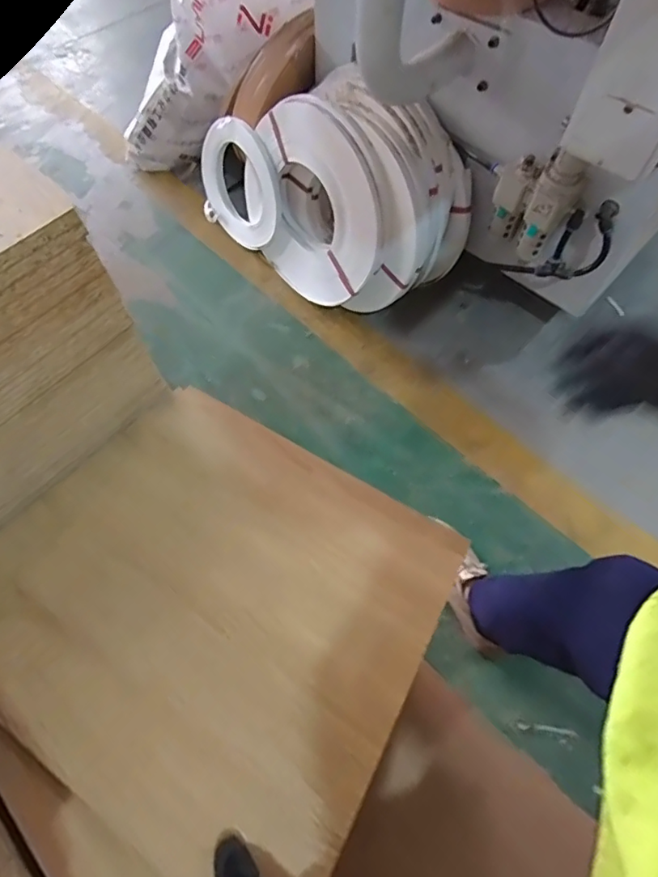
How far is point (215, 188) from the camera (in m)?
1.25
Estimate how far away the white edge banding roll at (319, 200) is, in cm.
108.2
